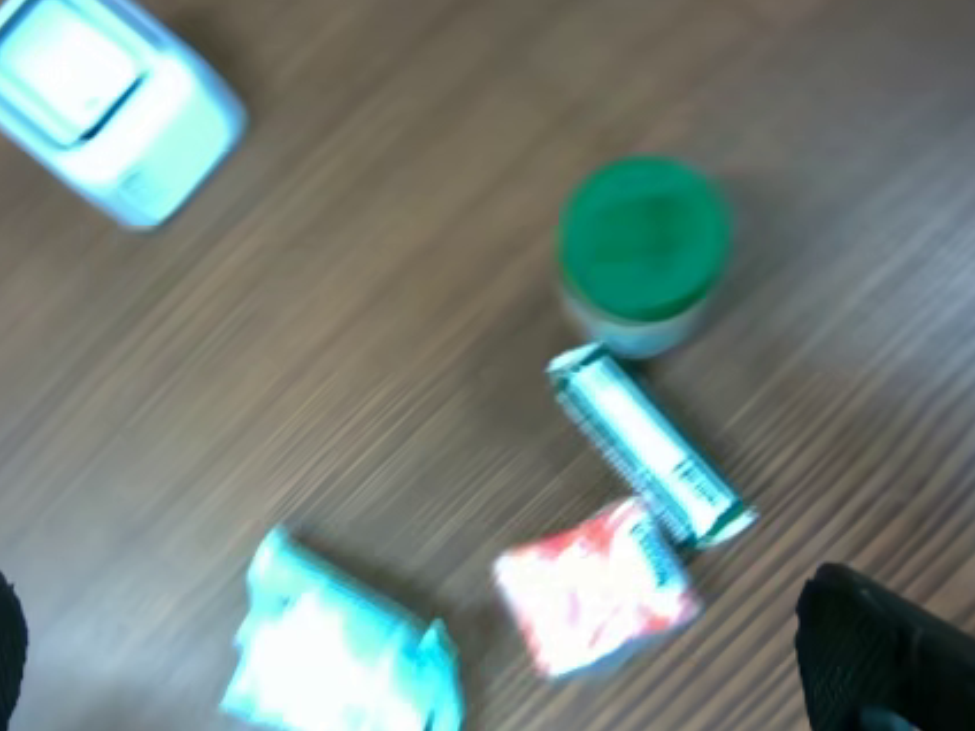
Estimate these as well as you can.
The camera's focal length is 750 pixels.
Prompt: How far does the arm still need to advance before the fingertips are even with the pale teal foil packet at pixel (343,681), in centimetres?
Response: The forward offset of the pale teal foil packet at pixel (343,681) from the gripper's fingertips along the tool axis is 15.5 centimetres.

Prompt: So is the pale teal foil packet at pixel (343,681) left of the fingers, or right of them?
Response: To center on the pale teal foil packet at pixel (343,681), the arm must translate left.

